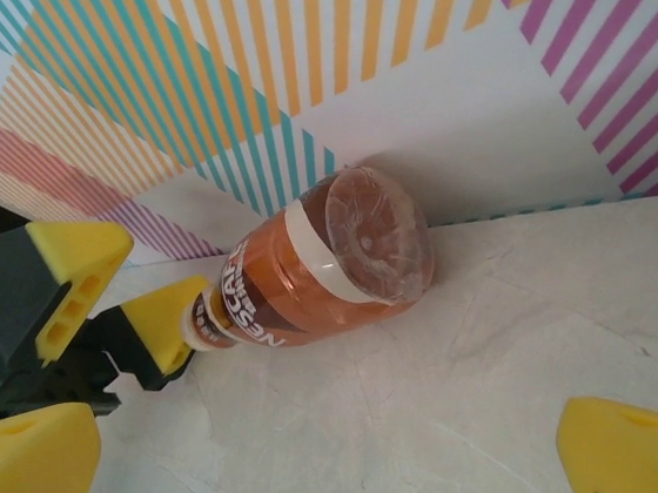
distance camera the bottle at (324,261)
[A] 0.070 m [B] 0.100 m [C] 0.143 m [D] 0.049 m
C
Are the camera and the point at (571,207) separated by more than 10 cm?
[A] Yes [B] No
A
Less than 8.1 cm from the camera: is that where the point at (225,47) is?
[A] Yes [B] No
B
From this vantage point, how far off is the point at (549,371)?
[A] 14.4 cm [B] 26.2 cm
A
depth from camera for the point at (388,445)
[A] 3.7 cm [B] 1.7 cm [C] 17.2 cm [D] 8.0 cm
C
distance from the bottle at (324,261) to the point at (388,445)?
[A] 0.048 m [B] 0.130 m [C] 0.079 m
C
